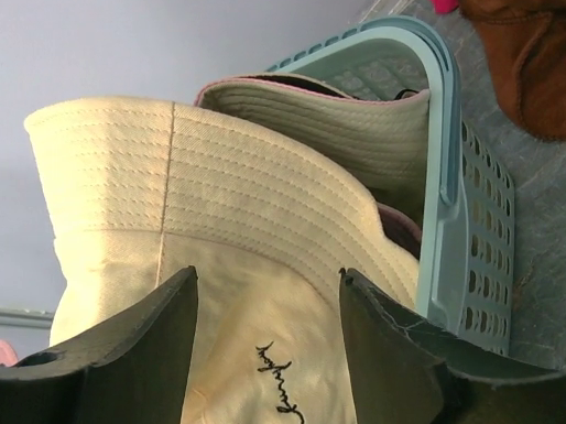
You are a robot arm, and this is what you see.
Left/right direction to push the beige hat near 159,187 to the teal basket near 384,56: right.
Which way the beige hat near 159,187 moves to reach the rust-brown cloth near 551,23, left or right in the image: right.
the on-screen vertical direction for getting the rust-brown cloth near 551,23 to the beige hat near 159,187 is down
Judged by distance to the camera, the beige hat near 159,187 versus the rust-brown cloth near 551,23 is closer.
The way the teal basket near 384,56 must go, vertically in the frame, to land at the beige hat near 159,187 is down.
